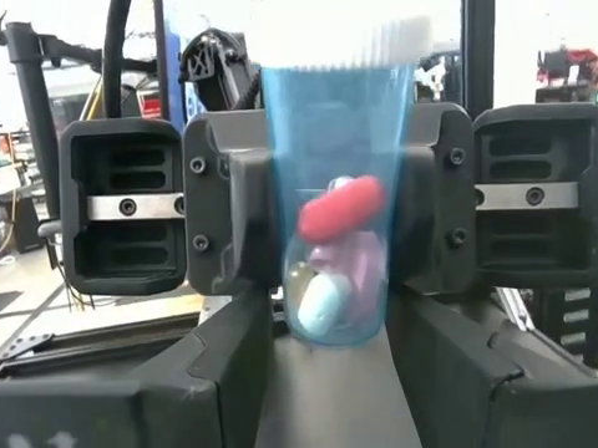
Question: Say whether the surface at x=23, y=268 sits closer to the lens than the surface at x=496, y=196 does.
Answer: No.

Question: Range to the surface at x=404, y=366 in inches? Roughly is fine. Tell me briefly.
Answer: 4 in.

Question: Pick the farther one: the surface at x=485, y=143 or the surface at x=412, y=386. Tell me briefly.
Answer: The surface at x=485, y=143.

Question: Camera distance of the surface at x=212, y=204 in inches? Roughly is fine. Tell me briefly.
Answer: Roughly 5 in from the viewpoint.

Question: Let me know the depth of the surface at x=360, y=248. Report lengths in inches. Roughly is fine. Tell me briefly.
Answer: Around 3 in.

